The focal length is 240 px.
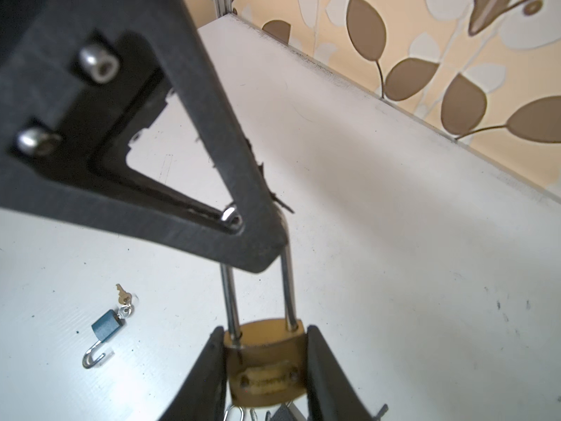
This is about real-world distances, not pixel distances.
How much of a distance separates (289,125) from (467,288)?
0.356 metres

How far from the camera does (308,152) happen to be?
0.420 meters

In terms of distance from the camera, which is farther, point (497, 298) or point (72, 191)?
point (497, 298)

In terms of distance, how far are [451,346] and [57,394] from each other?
1.468 feet

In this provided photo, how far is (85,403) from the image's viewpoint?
24.6cm

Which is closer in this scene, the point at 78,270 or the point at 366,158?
the point at 78,270

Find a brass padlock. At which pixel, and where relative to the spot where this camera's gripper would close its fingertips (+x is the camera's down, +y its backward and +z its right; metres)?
(264,364), offset (0.001, 0.013, 0.001)

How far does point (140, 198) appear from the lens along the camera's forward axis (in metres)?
0.062

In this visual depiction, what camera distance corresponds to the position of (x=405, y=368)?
28.1cm

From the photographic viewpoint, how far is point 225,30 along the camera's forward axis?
23.29 inches

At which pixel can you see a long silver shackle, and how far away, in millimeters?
(288,291), 88 millimeters

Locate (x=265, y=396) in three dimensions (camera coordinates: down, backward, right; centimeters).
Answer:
(6.0, -8.3, -0.5)

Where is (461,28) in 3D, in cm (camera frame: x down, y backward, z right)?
(-26.3, -37.2, 27.6)

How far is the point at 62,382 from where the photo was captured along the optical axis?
0.828 feet

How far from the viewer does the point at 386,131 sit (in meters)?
0.451

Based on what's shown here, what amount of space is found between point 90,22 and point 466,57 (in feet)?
1.706

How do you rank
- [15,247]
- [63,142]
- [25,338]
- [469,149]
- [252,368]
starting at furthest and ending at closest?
[469,149], [15,247], [25,338], [252,368], [63,142]

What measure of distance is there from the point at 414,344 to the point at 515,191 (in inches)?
12.00

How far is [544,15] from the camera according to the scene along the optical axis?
0.314 m
